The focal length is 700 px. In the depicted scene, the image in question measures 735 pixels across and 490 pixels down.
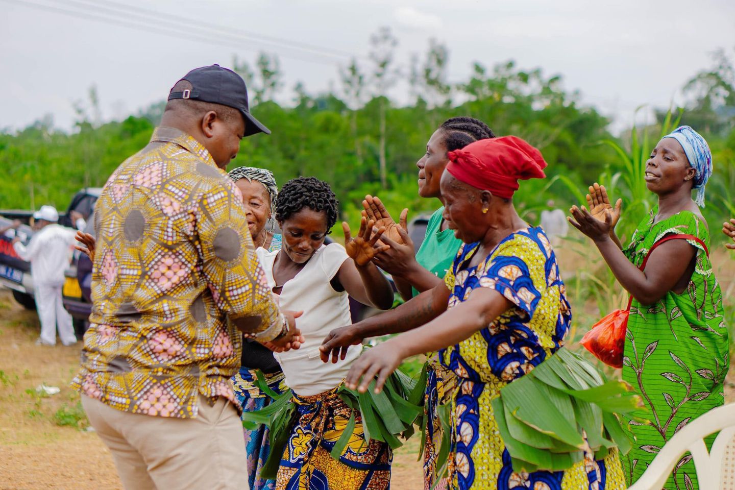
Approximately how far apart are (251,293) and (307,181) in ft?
3.73

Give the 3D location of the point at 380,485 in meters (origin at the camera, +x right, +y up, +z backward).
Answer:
(0.06, -1.09, -3.21)

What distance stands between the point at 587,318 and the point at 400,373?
3831 mm

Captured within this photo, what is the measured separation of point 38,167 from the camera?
18828 millimetres

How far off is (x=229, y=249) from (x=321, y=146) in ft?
75.6

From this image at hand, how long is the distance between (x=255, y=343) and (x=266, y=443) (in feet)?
1.65

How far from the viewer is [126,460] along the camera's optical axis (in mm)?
2396

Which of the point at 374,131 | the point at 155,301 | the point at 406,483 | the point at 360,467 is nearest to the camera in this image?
the point at 155,301

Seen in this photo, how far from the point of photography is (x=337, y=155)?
82.3 feet

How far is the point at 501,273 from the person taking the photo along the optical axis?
222 centimetres

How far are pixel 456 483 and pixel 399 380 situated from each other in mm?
929

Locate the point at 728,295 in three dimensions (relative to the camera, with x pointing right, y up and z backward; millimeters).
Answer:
(3616, -504, -7062)

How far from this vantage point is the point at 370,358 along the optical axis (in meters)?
1.97

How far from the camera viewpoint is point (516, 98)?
26.9 m

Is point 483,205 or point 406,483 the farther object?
point 406,483

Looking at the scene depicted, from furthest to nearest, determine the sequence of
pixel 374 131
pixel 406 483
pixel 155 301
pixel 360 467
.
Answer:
pixel 374 131 > pixel 406 483 > pixel 360 467 > pixel 155 301

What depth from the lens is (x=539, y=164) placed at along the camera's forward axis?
2.40 m

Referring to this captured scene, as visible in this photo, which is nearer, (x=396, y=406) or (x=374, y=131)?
(x=396, y=406)

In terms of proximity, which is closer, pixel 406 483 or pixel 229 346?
pixel 229 346

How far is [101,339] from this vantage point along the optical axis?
2.23 meters

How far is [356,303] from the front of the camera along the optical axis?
6539 mm

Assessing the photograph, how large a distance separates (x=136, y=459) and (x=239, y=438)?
351mm

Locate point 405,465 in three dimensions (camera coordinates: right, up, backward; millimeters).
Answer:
(291, -1691, -5395)
